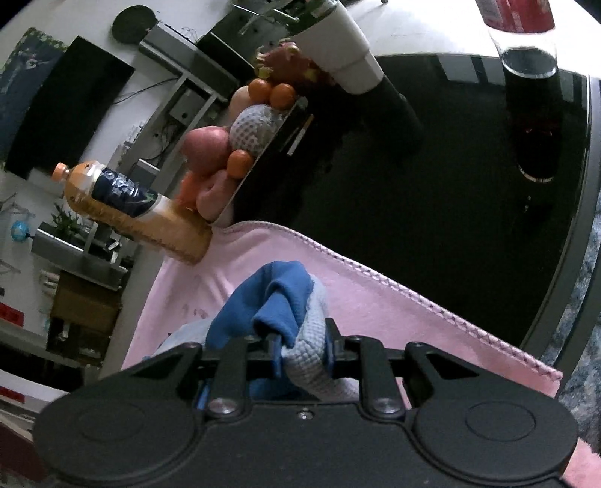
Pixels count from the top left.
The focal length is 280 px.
Has the spot at pixel (189,107) got more than 0.75 meters of space between it and the camera?
yes

delta depth the spot at pixel (366,103) vs the spot at pixel (510,346) (m)?
~0.182 meters

How far into the scene is the spot at pixel (486,233), counting from the camera (m)?
~0.177 meters

What's the camera depth reading for the spot at pixel (417,187) (m)?
~0.231 meters

What's the distance between the spot at pixel (510,346) and the spot at pixel (189,107) (m)?
~2.303 meters

Find the depth of the spot at pixel (95,324). (in m)
~1.835 meters

